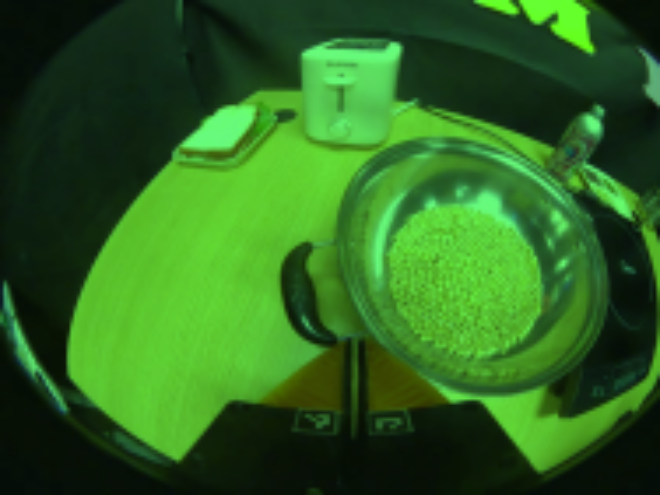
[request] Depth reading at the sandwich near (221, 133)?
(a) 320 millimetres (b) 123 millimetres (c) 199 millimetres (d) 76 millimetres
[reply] a
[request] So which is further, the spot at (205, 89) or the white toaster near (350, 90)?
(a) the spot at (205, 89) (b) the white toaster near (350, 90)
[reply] a
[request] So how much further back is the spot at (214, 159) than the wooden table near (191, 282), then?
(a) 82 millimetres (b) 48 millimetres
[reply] a
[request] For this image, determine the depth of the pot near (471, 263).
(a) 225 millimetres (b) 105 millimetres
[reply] a
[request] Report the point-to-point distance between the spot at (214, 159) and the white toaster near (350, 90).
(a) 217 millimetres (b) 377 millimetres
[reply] a
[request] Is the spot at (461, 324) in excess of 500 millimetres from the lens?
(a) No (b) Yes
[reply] a
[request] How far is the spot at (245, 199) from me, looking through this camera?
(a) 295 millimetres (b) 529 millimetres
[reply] a
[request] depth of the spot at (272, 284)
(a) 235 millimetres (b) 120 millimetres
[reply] a
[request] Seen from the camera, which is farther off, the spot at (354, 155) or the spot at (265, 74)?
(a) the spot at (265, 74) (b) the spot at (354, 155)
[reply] a
